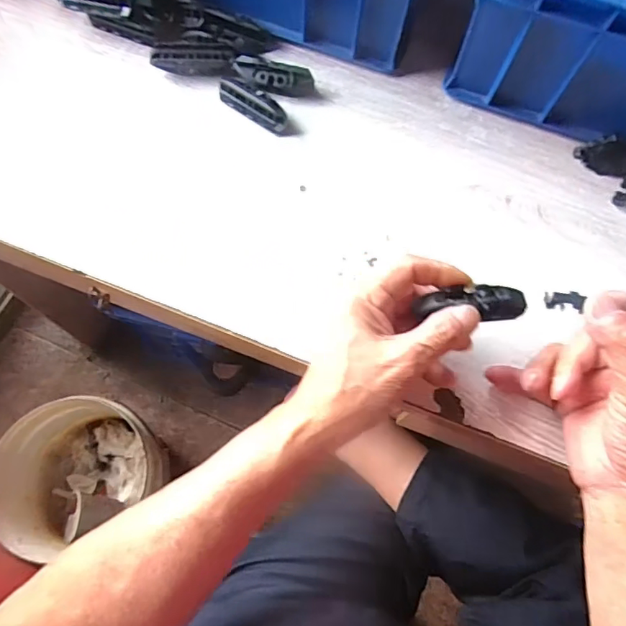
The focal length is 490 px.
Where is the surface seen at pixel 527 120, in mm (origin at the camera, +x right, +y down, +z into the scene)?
(195, -175, 449)

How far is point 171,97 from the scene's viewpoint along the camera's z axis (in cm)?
44.5

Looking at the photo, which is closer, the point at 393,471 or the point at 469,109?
the point at 469,109

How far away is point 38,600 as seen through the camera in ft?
0.901

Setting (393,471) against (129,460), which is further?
(129,460)

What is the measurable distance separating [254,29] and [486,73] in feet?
0.693

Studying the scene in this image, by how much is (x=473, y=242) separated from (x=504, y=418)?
14.5cm

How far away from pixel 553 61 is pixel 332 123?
18.5cm

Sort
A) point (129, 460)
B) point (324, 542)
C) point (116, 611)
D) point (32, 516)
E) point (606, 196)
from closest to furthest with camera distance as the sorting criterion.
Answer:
point (116, 611) < point (606, 196) < point (324, 542) < point (32, 516) < point (129, 460)

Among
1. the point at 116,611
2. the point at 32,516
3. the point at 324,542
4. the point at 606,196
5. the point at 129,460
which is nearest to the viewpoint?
the point at 116,611

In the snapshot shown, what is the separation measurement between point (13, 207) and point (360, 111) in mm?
305

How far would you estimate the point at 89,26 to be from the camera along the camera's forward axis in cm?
46.1

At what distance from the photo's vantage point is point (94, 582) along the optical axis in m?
0.278

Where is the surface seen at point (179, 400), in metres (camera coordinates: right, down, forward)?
(-0.299, 0.196, 1.103)

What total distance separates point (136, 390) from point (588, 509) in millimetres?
1003

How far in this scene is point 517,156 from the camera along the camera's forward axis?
17.32 inches

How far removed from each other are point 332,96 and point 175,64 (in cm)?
14.2

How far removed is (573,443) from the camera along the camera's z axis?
321 mm

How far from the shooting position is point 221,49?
442 millimetres

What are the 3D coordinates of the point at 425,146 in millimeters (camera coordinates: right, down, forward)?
(100, -149, 440)

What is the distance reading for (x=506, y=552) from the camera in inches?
19.63

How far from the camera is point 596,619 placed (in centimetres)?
28.9

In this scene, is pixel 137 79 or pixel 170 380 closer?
pixel 137 79
